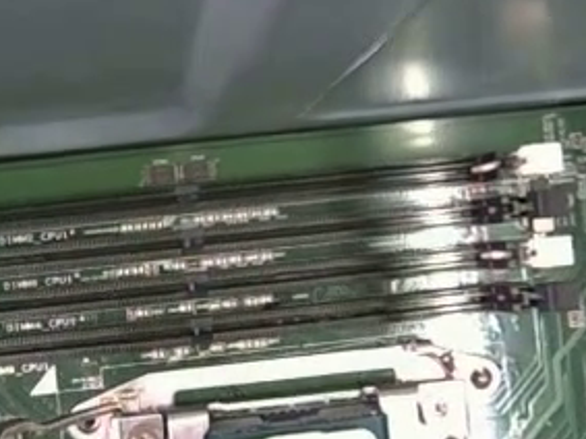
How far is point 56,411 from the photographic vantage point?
0.607 ft

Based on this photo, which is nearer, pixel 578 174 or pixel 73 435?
pixel 73 435

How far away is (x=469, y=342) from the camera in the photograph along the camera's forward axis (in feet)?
0.67

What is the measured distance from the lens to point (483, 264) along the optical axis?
0.20 meters

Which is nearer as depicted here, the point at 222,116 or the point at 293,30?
the point at 293,30

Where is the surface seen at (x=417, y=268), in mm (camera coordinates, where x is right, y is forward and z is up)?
(29, 201, -12)

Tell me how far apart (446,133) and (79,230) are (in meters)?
0.09

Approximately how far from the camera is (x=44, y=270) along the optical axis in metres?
0.18

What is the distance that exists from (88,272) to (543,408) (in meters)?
0.11

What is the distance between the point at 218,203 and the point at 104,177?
0.090 feet

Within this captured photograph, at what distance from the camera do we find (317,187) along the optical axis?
0.649 feet

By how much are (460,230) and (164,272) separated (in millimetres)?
70

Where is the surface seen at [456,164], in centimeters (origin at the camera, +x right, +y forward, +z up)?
(3.8, 20.4, 1.3)

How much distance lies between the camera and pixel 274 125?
19.8 centimetres

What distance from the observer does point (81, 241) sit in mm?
187

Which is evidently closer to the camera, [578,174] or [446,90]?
[446,90]

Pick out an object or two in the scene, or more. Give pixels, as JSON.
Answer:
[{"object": "thin wire lever", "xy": [30, 423]}]

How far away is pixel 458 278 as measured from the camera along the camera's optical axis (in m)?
0.20
